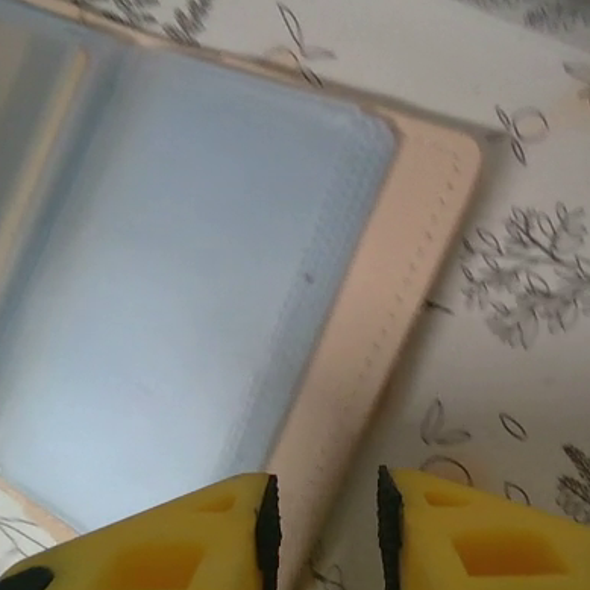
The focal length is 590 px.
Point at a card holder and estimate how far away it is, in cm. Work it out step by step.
Position in the image: (137, 261)
Opposite edges: (39, 506), (180, 48)
Size in pixels = sqrt((180 - 39)^2 + (506 - 48)^2) = 479 px
Actual size: about 10.0 cm
Depth = focal length * actual size / size in pixels = 590 * 10.0 / 479 = 12.3 cm
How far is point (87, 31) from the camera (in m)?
0.133
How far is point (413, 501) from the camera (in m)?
0.078
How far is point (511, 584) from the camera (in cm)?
5.9
